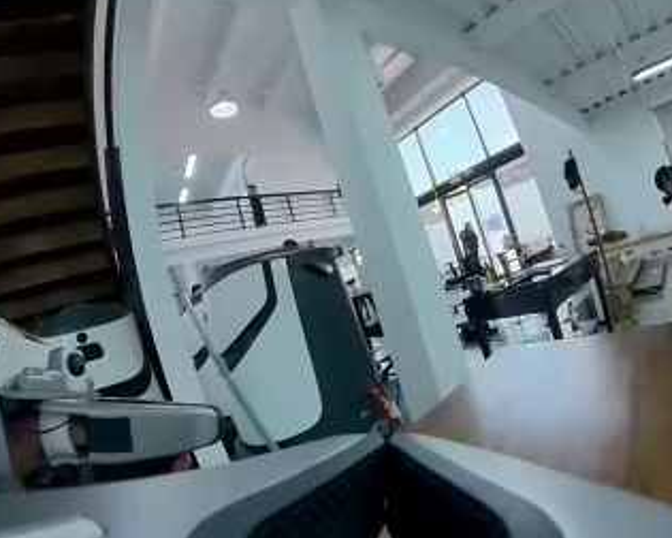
The estimated depth of the spot at column 205, row 201 from the camera is six hundred seventy-seven centimetres.
The estimated depth of the spot at column 161, row 65 from the camera is four hundred fifty-six centimetres.
The estimated depth of the spot at column 636, row 417 from the camera is thirty-three centimetres.
The estimated depth of the spot at column 144, row 90 from the camera is one hundred eight centimetres.
The estimated depth of the spot at column 641, row 159 from the camera is three hundred forty-six centimetres.
